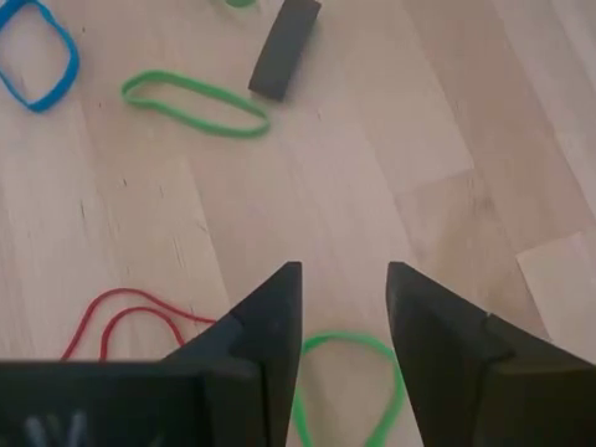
<question>Please tell me the depth of the surface at <188, 159> as seen from the camera. No need to be exact.</question>
<answer>Its depth is about 209 millimeters.</answer>
<question>What is the distance between the surface at <245, 121> and the surface at <314, 392>, measured point to point? No need to be exact.</question>
<answer>~139 millimeters</answer>
<question>Who's closer to the camera, the surface at <451, 425> or the surface at <314, 392>?</question>
<answer>That would be the surface at <451, 425>.</answer>
<question>Q: distance between the surface at <188, 159> and the surface at <176, 137>? No need to be exact.</question>
<answer>My estimate is 14 millimeters.</answer>
<question>Find the distance between the surface at <37, 209> and the surface at <451, 425>. No need to be exact.</question>
<answer>Just about 210 millimeters.</answer>
<question>Depth estimate for the surface at <37, 209>, please. No need to be exact.</question>
<answer>Approximately 203 millimeters.</answer>
